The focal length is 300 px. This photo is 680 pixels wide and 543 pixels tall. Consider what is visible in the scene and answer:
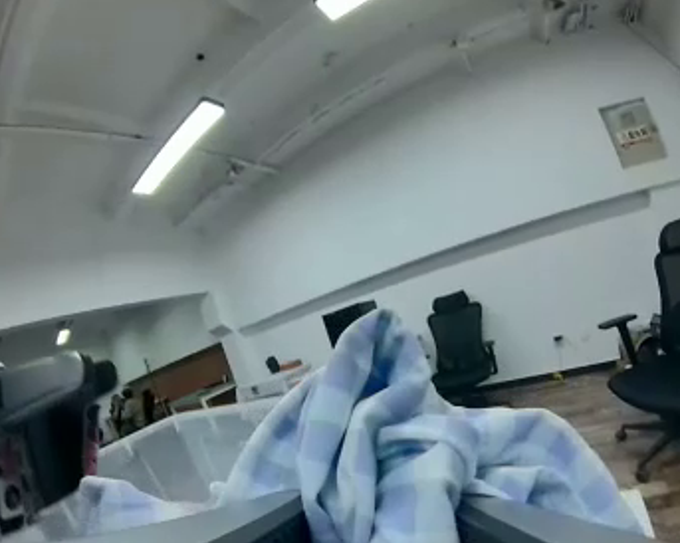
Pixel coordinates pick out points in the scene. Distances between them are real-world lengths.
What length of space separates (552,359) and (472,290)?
97.6 cm

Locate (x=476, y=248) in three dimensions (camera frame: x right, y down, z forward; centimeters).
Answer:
(121.3, -23.9, 256.3)

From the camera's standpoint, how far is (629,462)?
0.882 m

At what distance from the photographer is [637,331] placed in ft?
5.426

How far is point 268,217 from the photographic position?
3.720 metres

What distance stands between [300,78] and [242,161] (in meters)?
0.991

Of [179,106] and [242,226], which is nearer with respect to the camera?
[179,106]

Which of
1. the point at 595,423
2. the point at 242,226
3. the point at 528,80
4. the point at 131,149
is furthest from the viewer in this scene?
the point at 242,226

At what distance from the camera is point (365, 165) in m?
3.018

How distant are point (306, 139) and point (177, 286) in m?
2.421

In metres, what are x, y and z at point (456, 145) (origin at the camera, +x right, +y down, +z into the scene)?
(1.001, -1.154, 2.549)

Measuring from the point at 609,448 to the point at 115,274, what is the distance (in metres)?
4.708

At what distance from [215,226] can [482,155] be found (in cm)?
349.9

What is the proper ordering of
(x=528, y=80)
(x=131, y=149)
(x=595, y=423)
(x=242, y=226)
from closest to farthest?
(x=595, y=423), (x=528, y=80), (x=131, y=149), (x=242, y=226)

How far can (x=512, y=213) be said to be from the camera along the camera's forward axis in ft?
7.643

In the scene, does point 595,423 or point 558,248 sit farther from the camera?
point 558,248

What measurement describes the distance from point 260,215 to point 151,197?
1400 mm

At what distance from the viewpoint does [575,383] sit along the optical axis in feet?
6.415

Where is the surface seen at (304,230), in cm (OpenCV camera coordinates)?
(-40.2, -46.0, 345.4)

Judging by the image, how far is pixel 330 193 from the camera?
325.2 cm

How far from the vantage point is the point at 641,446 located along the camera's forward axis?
0.930 metres

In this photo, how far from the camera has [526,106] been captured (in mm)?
2212
